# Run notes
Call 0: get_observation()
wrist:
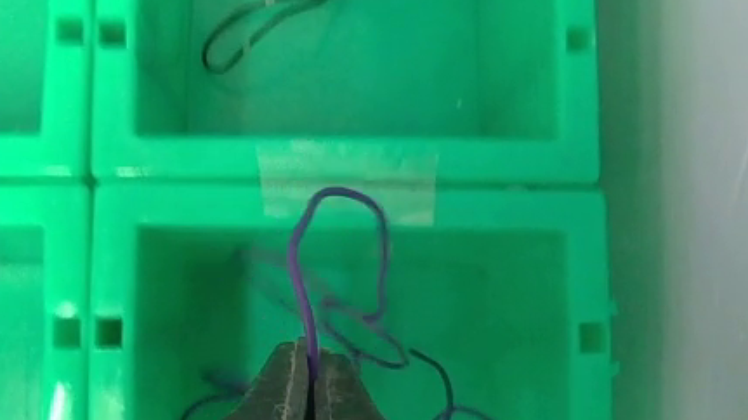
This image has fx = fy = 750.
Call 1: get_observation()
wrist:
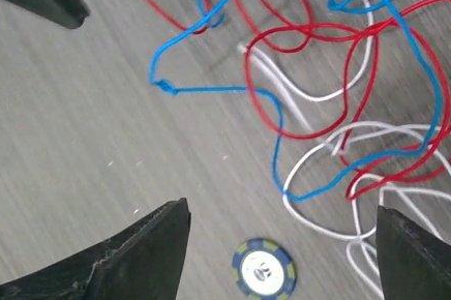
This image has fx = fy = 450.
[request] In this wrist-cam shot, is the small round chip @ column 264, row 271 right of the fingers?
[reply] no
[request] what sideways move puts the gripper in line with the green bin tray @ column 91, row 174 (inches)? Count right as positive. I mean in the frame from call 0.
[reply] -2.0
